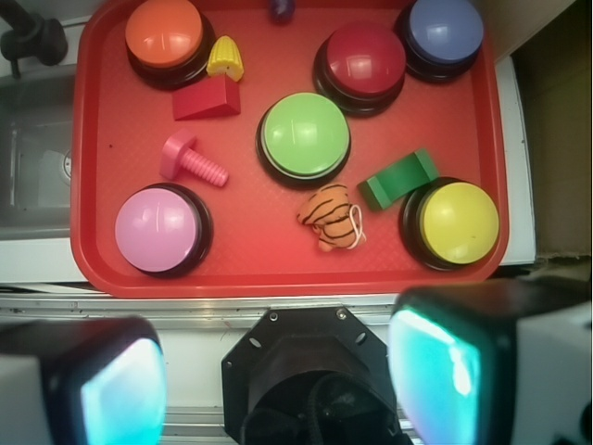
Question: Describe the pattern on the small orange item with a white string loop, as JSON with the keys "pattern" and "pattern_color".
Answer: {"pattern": "stripes", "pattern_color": "black"}

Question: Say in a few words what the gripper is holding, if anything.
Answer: Nothing, it's empty

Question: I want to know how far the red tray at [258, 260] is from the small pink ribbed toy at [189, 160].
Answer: 107 millimetres.

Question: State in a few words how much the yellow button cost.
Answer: Can't tell from the photo

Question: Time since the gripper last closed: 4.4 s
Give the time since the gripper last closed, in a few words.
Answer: 4.4 s

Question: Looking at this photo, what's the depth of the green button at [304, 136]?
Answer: 253 millimetres.

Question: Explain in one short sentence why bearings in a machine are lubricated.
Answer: Lubrication reduces friction and wear between the moving parts.

